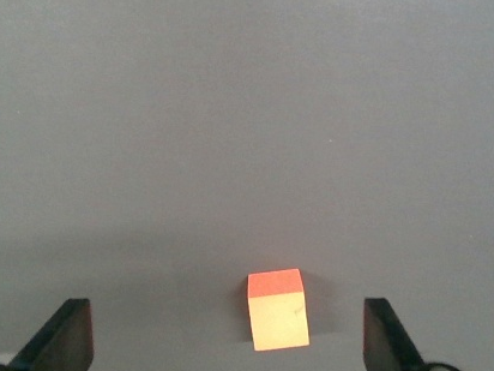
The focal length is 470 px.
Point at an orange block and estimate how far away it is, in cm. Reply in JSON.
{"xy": [276, 292], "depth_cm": 50.0}
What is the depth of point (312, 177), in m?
0.54
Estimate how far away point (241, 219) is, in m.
0.54
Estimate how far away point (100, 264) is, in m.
0.55
